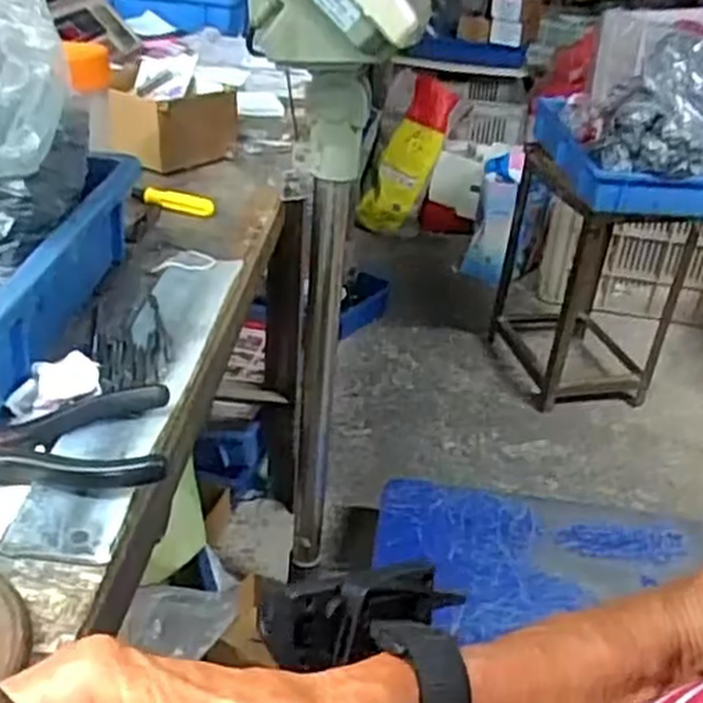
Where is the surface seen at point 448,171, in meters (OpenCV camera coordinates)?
(0.282, -0.520, 2.384)

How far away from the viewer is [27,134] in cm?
48.3

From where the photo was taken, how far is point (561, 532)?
1.17m

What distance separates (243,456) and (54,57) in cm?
87.5

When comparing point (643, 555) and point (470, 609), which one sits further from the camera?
point (643, 555)

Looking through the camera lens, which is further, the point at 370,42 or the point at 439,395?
the point at 439,395

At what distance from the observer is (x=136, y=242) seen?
0.69 m

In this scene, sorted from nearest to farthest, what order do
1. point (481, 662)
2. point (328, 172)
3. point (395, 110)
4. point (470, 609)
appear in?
point (481, 662), point (328, 172), point (470, 609), point (395, 110)

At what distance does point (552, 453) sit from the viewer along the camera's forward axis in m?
1.57

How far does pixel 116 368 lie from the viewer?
0.50 metres

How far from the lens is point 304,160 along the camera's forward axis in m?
0.83

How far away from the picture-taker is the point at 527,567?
1.11m

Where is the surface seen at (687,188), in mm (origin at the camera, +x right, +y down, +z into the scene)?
(554, -268, 1346)

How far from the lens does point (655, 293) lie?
2.03 meters

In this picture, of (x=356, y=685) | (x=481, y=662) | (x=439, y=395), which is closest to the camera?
(x=356, y=685)

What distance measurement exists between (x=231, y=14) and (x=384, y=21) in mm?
917

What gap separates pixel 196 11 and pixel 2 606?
1324 millimetres

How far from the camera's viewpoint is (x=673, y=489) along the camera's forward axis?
1.47 meters

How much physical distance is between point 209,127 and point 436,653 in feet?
2.23

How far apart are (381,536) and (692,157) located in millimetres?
791

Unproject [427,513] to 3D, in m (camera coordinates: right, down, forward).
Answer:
(0.113, 0.242, 1.202)

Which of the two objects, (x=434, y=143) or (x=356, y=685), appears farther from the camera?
(x=434, y=143)

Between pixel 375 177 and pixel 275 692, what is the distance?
2244 millimetres
